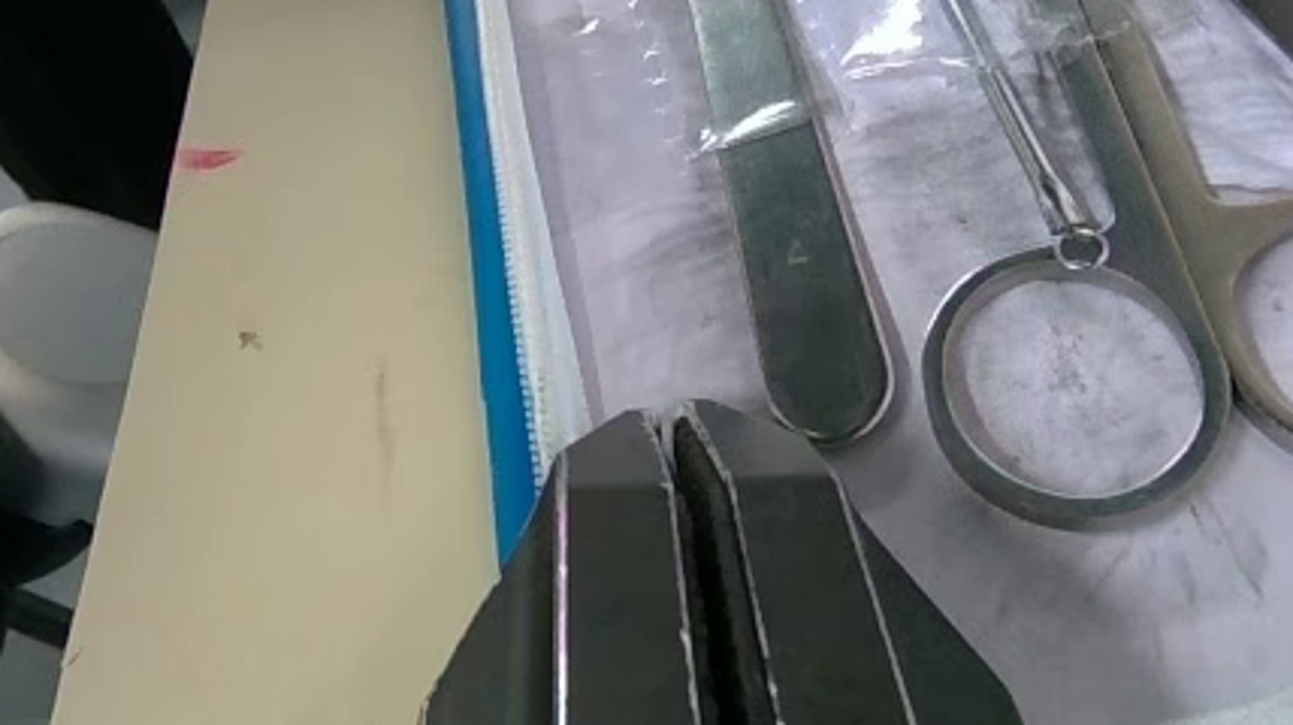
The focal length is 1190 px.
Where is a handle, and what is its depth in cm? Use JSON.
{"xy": [817, 336], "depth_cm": 10.7}
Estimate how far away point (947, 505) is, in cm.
9.6
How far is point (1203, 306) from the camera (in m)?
0.10
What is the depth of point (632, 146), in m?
0.13
